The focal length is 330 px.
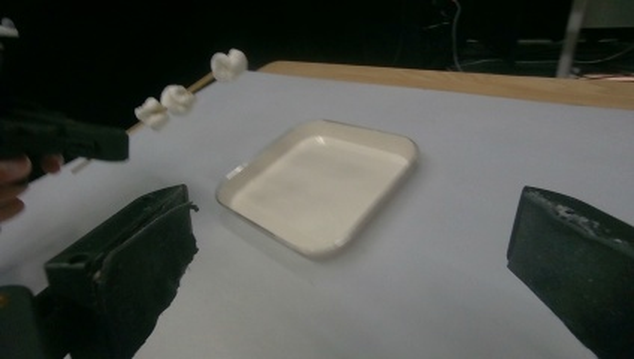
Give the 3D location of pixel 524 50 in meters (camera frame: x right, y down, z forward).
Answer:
(0.998, -0.620, 1.550)

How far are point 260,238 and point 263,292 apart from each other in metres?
0.052

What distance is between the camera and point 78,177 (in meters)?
0.445

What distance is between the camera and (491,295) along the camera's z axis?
0.189 meters

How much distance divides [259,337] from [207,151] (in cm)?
27.1

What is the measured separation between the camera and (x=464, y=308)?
187mm

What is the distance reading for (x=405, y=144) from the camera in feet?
0.981

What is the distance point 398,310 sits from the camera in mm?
196

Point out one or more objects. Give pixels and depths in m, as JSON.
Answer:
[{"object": "tray", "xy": [247, 175], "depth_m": 0.330}, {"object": "skewered marshmallows", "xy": [175, 96], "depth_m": 0.232}]

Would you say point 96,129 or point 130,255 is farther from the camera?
point 96,129

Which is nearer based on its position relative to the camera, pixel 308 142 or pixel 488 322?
pixel 488 322

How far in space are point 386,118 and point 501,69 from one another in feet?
5.226

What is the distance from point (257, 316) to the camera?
21.6 centimetres

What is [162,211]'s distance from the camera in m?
0.074

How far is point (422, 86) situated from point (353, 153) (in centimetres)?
20.0

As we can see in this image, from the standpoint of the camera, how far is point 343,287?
21.7 cm

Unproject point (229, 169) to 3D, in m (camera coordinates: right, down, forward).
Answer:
(-0.098, -0.011, 0.367)

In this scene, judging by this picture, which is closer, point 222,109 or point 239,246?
point 239,246
